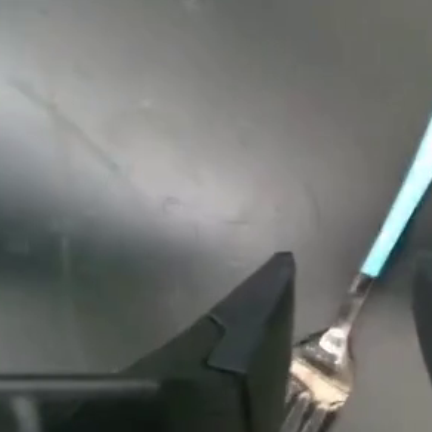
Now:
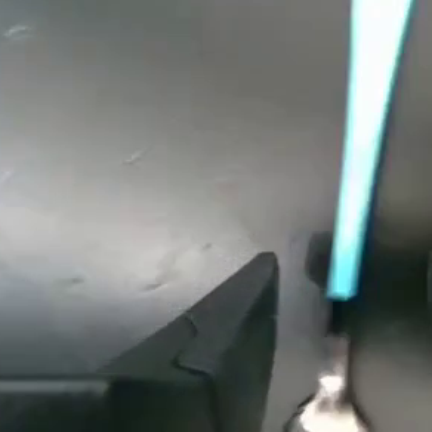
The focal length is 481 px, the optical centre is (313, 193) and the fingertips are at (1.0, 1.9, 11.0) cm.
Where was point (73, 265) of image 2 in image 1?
[173, 187]
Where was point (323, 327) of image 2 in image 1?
[346, 289]
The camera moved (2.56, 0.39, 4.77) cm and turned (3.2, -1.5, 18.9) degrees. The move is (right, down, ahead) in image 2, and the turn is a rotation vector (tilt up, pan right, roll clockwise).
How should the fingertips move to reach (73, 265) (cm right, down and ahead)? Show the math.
In image 1: (173, 187)
Lens distortion: small
Without the rotation = (173, 187) rotated by (-3.2, 1.5, -18.9) degrees = (196, 257)
Parallax in x = 196 - 73 = 123 px
Pixels from centre = 196 - 313 = -117 px
Depth = (focal length × move right - pixels from centre × move ahead) / parallax = (481 × 2.56 - (-117) × 4.77) / 123 = (1231.36 - (-558.09)) / 123 = 1789.45 / 123 = 14.5 cm
Right of the camera = (x - centre x) × depth / focal length = (73 - 313) × 14.5 / 481 = -7.2 cm
Down from the camera = (y - centre y) × depth / focal length = (265 - 193) × 14.5 / 481 = 2.2 cm
Offset = (right, down, depth) - fingertips = (-7.2, 2.2, 14.5) - (1.0, 1.9, 11.0) = (-8.2, 0.3, 3.5) cm
Is that point where the fingertips would close? no
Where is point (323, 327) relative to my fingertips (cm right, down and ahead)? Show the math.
In image 1: (346, 289)
Lens distortion: small
Without the rotation = (346, 289) rotated by (-3.2, 1.5, -18.9) degrees = (393, 299)
Parallax in x = 393 - 323 = 70 px
Pixels from centre = 393 - 313 = 80 px
Depth = (focal length × move right - pixels from centre × move ahead) / parallax = (481 × 2.56 - 80 × 4.77) / 70 = (1231.36 - 381.6) / 70 = 849.76 / 70 = 12.1 cm
Right of the camera = (x - centre x) × depth / focal length = (323 - 313) × 12.1 / 481 = 0.3 cm
Down from the camera = (y - centre y) × depth / focal length = (327 - 193) × 12.1 / 481 = 3.4 cm
Offset = (right, down, depth) - fingertips = (0.3, 3.4, 12.1) - (1.0, 1.9, 11.0) = (-0.7, 1.5, 1.1) cm
Is that point where the fingertips would close? maybe
